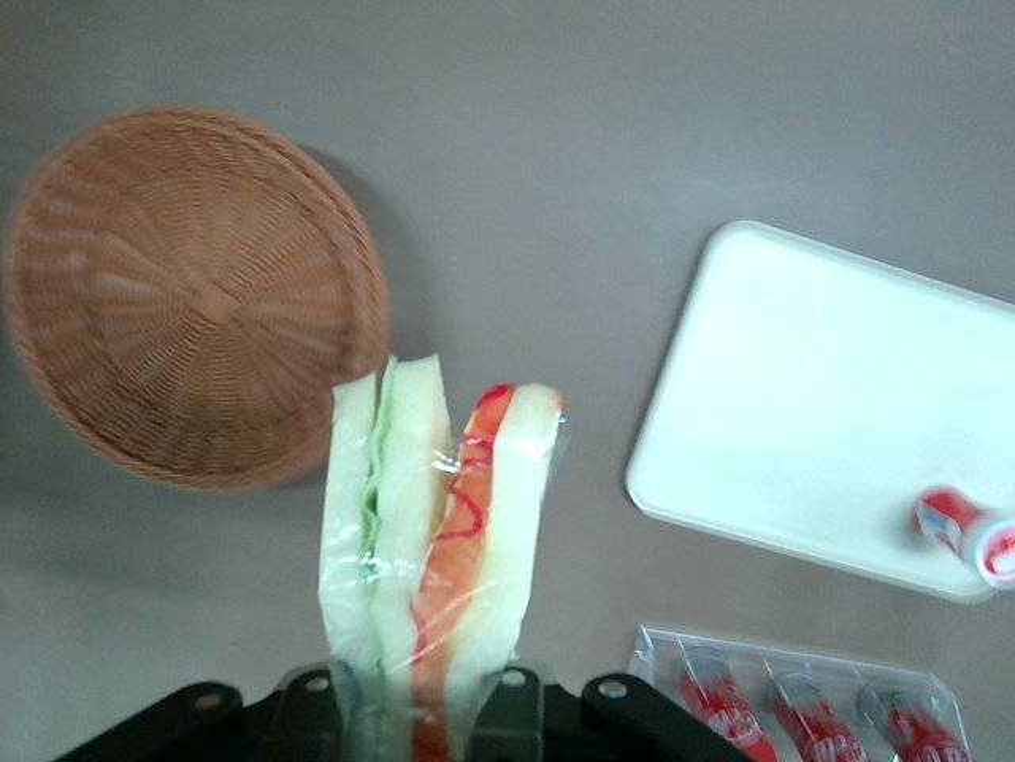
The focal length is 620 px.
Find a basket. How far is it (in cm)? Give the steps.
Pixel: (195, 286)
Opposite edges: (97, 449), (285, 140)
Size in the image = √((285 - 97)² + (449 - 140)²) = 362 px
True size ≈ 28.5 cm
Depth = focal length · true size / size in the image = 620 · 28.5 / 362 = 48.8 cm
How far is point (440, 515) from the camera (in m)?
0.122
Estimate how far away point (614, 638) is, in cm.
58.7
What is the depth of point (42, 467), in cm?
54.5
